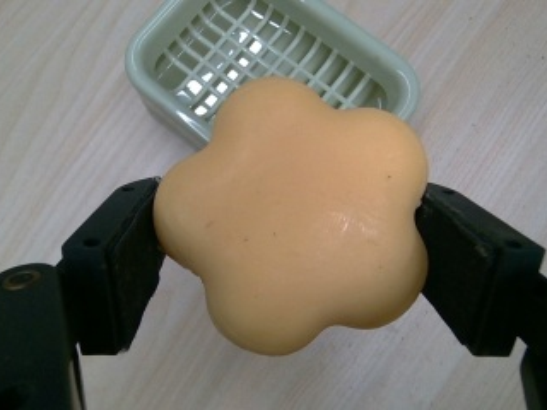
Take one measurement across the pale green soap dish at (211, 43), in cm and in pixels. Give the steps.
Physical size ≈ 12.8 cm
Edge pixels: (127, 73), (414, 73)
Apparent size = 414 - 127 = 287 px
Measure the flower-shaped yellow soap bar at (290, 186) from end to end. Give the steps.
Physical size ≈ 5.9 cm
Edge pixels: (290, 81), (290, 352)
Apparent size = 352 - 81 = 271 px
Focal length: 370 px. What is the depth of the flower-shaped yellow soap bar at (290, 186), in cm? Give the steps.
Distance = focal length × physical size / apparent size = 370 × 5.9 / 271 = 8.1 cm
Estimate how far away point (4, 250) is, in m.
0.188
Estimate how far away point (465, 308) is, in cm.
7.5
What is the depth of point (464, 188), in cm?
18.6
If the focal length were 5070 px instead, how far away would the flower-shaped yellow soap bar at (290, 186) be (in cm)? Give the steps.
Distance = focal length × physical size / apparent size = 5070 × 5.9 / 271 = 110.4 cm
